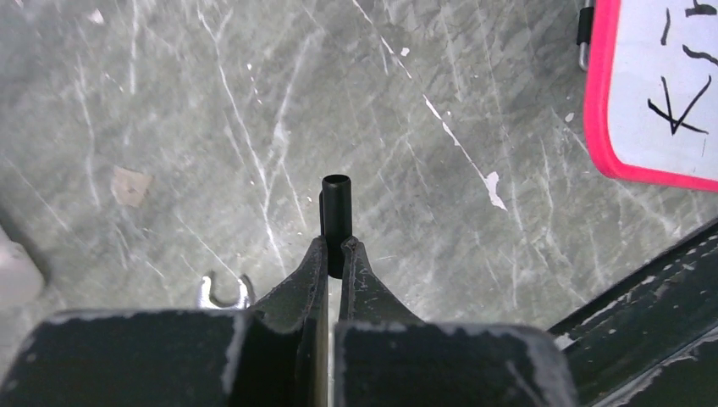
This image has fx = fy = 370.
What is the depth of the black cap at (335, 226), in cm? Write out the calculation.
True size ≈ 1.2 cm
Endpoints: (321, 226), (351, 226)
Size in the image = 351 - 321 = 30 px
Depth = focal length * true size / size in the image = 370 * 1.2 / 30 = 14.8 cm
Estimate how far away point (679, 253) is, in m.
0.293
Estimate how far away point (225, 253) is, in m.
0.309
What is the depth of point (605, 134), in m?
0.127
